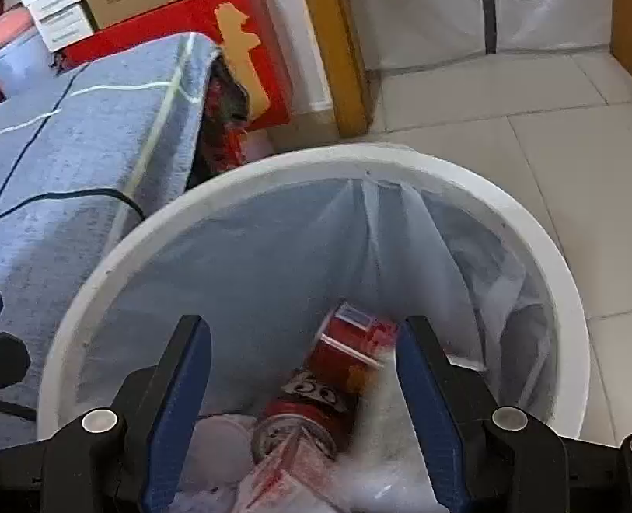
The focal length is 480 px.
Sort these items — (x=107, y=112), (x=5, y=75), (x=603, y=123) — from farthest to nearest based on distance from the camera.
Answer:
(x=603, y=123)
(x=5, y=75)
(x=107, y=112)

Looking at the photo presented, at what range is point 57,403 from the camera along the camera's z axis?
0.192 metres

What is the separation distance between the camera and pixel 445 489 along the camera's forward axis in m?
0.077

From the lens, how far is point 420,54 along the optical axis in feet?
4.150

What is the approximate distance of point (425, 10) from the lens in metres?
1.158

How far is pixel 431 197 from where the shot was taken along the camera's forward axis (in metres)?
0.241

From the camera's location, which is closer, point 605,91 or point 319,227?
point 319,227

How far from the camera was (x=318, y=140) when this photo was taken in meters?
1.149

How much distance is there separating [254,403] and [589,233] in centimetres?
74.0

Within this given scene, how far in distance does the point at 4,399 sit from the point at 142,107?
0.912 feet

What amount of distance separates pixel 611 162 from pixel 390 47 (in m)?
0.693

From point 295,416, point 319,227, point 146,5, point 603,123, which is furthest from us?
point 603,123

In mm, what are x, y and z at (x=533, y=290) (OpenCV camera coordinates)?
(92, 16, 189)

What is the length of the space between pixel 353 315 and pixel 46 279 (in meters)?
0.184

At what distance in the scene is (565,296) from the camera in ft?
0.549

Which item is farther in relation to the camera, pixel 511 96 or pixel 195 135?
pixel 511 96

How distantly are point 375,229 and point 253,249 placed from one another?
7.4cm

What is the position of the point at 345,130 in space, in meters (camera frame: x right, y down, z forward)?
(0.073, -0.304, 1.137)

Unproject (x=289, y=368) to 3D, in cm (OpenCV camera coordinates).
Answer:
(-1.8, 7.8, 32.6)

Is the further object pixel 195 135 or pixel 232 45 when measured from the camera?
pixel 232 45

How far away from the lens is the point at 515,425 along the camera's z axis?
7.9cm

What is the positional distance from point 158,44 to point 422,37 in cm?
96.6

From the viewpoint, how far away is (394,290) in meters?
0.287
